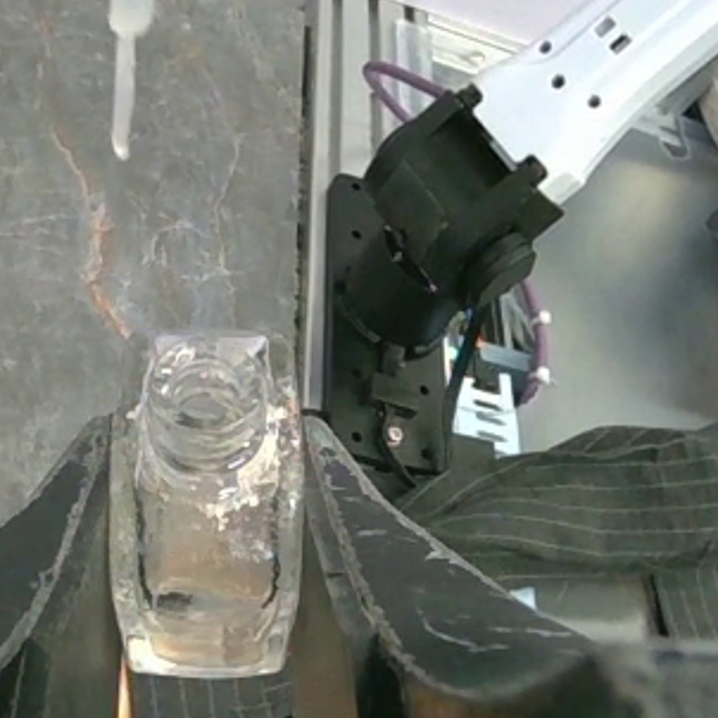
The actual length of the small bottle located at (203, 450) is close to 0.040 metres.
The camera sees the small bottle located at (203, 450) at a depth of 0.112 metres.
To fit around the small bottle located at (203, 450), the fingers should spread 0.021 metres.
